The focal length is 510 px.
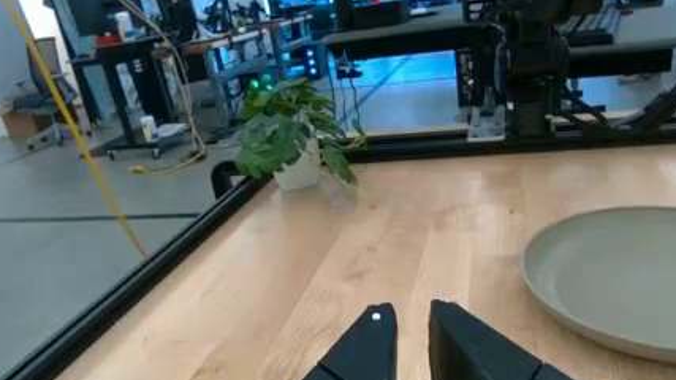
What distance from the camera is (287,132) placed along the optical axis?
0.639 metres

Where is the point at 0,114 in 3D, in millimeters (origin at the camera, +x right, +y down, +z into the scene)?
(-3075, -681, 4826)

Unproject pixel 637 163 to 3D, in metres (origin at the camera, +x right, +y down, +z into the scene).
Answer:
(0.356, -0.031, 0.596)

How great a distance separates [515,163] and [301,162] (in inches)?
10.92

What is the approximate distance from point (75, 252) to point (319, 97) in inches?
86.74

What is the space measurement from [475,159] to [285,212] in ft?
0.895

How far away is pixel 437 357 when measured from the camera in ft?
0.304

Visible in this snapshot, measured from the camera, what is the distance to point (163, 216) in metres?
2.743

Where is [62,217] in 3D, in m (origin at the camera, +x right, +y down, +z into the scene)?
(-1.570, 0.161, 2.972)

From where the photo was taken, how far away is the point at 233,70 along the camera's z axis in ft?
13.077

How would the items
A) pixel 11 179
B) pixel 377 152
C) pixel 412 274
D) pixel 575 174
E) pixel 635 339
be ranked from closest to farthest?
1. pixel 635 339
2. pixel 412 274
3. pixel 575 174
4. pixel 377 152
5. pixel 11 179

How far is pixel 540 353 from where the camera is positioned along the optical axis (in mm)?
323

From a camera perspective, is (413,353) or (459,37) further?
(459,37)

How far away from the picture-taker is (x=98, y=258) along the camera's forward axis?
92.96 inches

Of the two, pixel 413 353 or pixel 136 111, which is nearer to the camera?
pixel 413 353

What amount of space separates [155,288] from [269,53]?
3852mm

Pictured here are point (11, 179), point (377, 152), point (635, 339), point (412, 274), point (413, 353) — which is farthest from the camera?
point (11, 179)

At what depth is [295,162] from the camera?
2.094ft

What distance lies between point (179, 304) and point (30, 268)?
2.327 metres

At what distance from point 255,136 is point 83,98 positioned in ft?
12.842

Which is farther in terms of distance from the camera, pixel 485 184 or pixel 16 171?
pixel 16 171

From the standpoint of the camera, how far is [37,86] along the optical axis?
15.887 feet

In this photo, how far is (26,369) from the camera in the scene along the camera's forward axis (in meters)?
0.371
